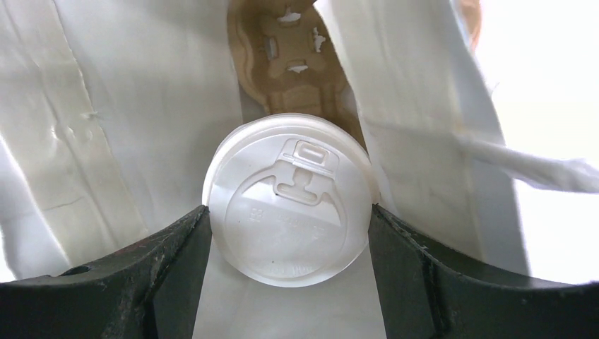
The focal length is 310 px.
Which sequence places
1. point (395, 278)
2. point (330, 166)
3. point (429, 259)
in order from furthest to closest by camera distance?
point (330, 166) > point (395, 278) > point (429, 259)

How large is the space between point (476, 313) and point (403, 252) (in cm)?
4.0

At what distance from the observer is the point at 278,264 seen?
0.483ft

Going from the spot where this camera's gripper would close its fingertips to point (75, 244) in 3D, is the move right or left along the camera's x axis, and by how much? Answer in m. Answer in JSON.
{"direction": "left", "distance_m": 0.075}

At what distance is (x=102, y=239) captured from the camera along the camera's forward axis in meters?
0.117

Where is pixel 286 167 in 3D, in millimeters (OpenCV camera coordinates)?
(-6, -2, 135)

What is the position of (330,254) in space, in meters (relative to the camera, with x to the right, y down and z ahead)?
(0.015, 0.039, 0.145)

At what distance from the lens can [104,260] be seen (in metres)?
0.084

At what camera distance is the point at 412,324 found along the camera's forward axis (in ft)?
0.308

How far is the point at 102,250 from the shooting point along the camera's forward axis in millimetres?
115

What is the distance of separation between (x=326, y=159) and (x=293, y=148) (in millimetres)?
15

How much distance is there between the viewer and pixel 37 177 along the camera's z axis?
0.100 meters

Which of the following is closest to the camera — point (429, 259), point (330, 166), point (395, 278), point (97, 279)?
point (97, 279)

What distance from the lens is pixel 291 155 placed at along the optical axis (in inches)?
5.21

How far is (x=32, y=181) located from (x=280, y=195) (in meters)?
0.088

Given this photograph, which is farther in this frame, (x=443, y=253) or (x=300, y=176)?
(x=300, y=176)

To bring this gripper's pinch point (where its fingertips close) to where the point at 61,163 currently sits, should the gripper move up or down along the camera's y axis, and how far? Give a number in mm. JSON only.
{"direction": "up", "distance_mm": 23}

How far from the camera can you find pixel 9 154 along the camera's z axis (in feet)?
0.306

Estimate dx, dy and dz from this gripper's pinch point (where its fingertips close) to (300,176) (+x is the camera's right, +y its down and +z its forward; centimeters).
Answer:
(0.4, -1.8, -1.2)

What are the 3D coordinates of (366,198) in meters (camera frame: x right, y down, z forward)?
(0.030, 0.012, 0.137)

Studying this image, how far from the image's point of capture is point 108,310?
64 mm

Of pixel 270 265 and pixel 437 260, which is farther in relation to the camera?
pixel 270 265

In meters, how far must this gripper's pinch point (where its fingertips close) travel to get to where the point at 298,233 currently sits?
0.011

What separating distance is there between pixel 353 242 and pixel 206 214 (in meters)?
0.068

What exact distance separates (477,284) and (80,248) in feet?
0.405

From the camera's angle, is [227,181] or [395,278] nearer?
[395,278]

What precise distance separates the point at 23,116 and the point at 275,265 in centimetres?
11.2
